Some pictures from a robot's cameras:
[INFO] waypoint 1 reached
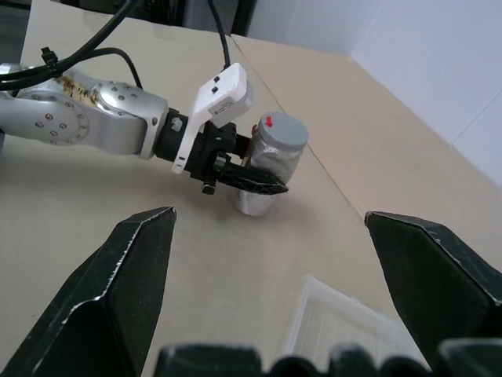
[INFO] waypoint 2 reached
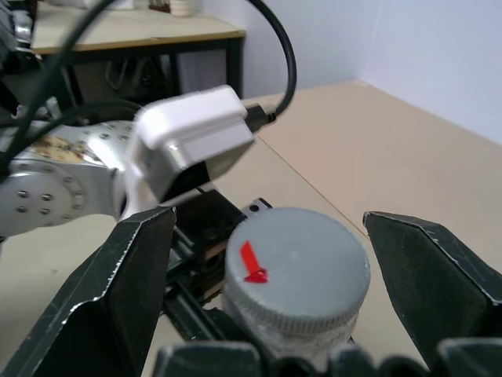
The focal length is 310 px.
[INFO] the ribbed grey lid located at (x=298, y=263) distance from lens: 9.6 cm
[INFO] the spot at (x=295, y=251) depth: 9.9 cm
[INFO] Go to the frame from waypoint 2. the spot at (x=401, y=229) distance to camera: 8.2 cm
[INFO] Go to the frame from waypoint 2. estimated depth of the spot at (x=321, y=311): 8.6 cm
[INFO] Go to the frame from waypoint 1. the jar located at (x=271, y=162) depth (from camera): 30.5 cm
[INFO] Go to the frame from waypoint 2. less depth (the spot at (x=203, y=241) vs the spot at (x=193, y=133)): The spot at (x=193, y=133)
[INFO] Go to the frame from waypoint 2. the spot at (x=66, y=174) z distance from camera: 19.0 cm
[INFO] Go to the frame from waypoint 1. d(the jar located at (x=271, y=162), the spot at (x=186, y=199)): 10.4 cm
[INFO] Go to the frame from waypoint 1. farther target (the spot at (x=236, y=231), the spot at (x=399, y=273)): The spot at (x=236, y=231)
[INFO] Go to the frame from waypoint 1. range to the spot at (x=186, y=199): 34.0 cm
